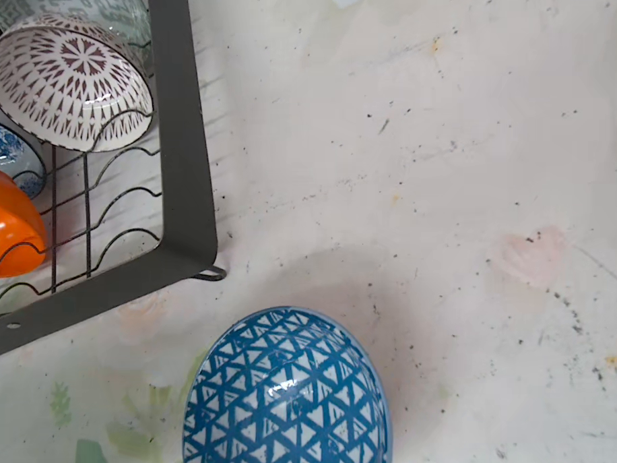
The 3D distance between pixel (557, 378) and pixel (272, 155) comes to 231 mm.
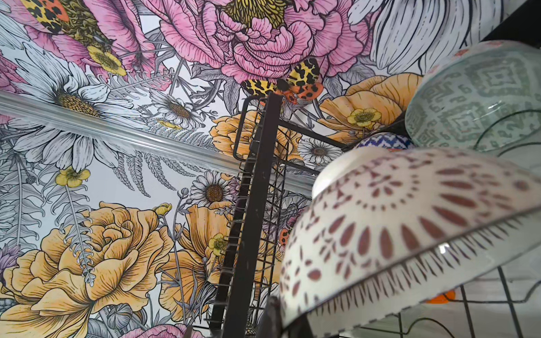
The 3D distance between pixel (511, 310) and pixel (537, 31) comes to 232 mm.
